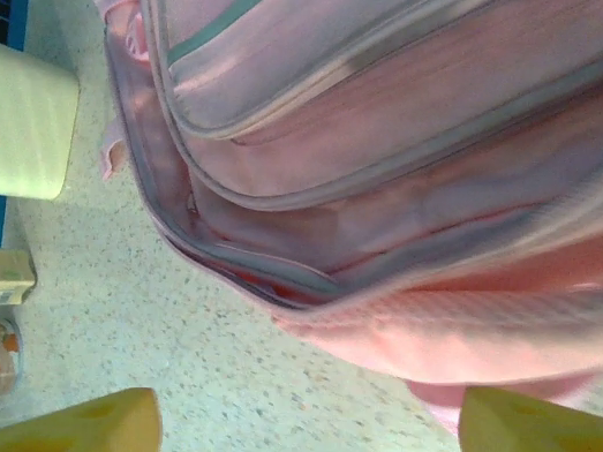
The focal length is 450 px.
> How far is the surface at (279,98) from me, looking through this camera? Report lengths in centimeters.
Somewhere near 16.4 centimeters.
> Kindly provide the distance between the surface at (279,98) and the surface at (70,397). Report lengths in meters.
I get 0.333 meters.
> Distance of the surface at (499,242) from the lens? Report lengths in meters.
Approximately 0.119 meters.
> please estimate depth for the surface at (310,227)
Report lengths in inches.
Its depth is about 7.4 inches.
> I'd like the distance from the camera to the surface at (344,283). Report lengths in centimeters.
Approximately 14.9 centimeters.
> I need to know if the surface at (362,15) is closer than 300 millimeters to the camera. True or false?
True
